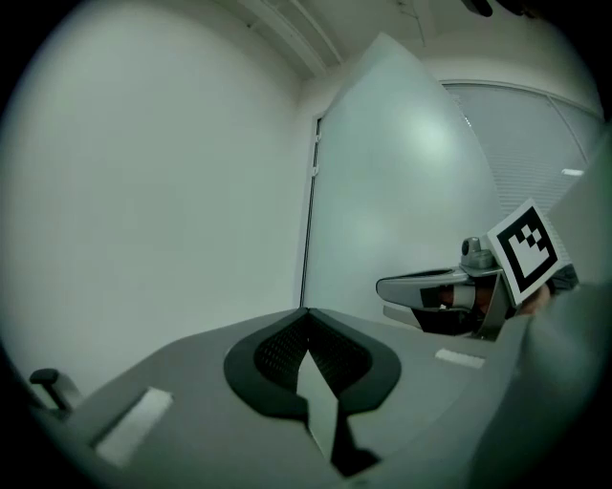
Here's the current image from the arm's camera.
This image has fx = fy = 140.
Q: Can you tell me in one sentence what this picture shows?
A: It is a fisheye view of a pale indoor space with a frosted panel, a shiny metallic object beside a patterned square tag, and a grey and black piece of equipment in the foreground.
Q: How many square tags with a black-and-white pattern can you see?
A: Just one
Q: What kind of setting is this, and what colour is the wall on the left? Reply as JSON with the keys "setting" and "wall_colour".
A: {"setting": "indoors", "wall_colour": "white"}
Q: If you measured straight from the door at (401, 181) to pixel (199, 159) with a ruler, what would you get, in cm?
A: 102.6 cm
